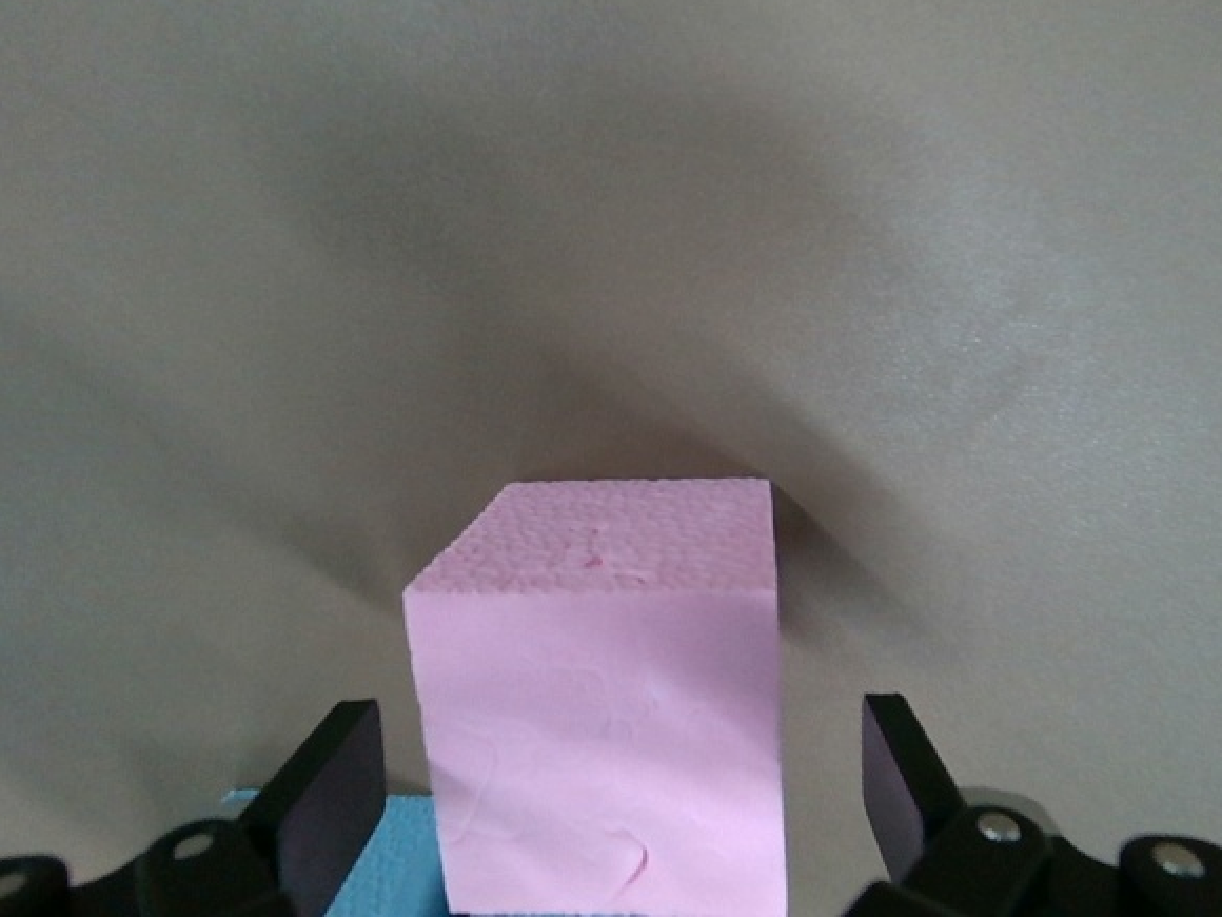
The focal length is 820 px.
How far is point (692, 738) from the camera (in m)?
0.130
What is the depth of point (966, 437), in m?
0.175
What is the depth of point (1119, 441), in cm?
17.3
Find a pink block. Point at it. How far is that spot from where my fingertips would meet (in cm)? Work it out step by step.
Where the fingertips would meet: at (623, 711), depth ≈ 16.4 cm
Pink block: at (595, 631), depth ≈ 12.8 cm
Forward = object depth - fingertip depth = 12.8 - 16.4 = -3.6 cm
Right of the fingertips ≈ -0.2 cm
Down from the fingertips ≈ -2.6 cm
Distance = √(forward² + right² + down²) = √((-3.6)² + (-0.2)² + (-2.6)²) = 4.4 cm
